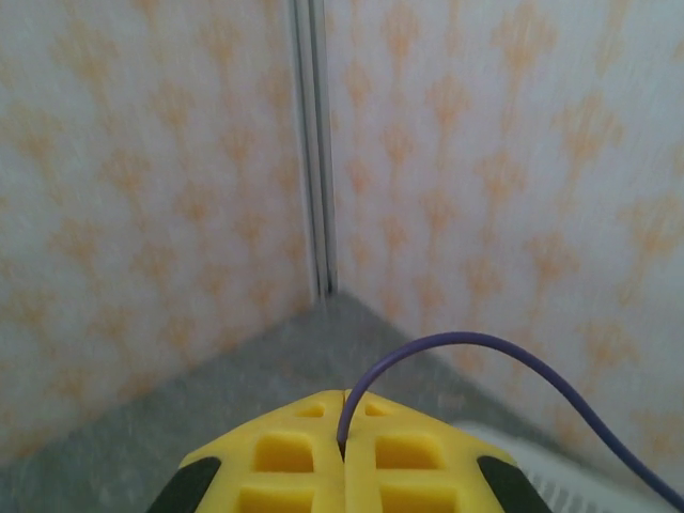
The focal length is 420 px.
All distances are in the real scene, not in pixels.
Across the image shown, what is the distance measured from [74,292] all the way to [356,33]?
0.455m

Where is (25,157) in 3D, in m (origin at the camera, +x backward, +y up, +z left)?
(-0.412, 0.095, 0.320)

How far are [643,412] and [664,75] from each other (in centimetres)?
29.2

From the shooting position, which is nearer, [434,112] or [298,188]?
[434,112]

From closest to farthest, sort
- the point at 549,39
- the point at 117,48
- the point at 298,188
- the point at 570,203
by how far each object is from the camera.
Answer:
the point at 549,39, the point at 570,203, the point at 117,48, the point at 298,188

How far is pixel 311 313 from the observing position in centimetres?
67.8

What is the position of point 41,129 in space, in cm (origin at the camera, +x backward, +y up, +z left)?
(-41.2, 12.3, 30.4)

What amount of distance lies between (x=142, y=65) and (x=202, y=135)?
0.099 m

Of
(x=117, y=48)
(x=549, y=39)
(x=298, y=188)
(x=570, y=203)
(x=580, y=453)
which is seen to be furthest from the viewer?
(x=298, y=188)

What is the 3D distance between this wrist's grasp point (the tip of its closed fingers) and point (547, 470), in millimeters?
336

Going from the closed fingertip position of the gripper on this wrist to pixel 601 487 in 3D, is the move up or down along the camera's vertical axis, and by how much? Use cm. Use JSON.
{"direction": "down", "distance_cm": 15.1}

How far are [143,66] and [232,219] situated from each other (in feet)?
0.721

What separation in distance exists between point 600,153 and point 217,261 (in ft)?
1.591

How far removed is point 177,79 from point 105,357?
37.1cm

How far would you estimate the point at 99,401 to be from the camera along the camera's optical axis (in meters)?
0.575

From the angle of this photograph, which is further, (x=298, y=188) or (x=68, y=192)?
(x=298, y=188)

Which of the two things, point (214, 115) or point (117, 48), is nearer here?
point (117, 48)

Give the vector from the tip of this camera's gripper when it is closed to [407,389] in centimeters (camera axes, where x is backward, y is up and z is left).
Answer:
(-45.1, -14.3, -8.0)

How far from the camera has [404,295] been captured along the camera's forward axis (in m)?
0.606

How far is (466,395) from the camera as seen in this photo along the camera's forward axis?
1.742 ft

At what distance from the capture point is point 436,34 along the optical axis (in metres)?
0.411

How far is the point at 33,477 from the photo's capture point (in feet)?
1.513

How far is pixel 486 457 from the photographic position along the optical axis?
0.209ft

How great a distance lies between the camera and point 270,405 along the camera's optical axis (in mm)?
531

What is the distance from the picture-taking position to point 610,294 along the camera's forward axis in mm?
369

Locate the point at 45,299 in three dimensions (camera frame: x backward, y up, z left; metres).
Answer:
(-0.477, -0.054, 0.347)

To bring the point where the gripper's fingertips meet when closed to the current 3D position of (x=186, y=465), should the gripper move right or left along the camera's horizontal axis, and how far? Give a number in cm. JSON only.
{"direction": "left", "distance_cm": 2.5}
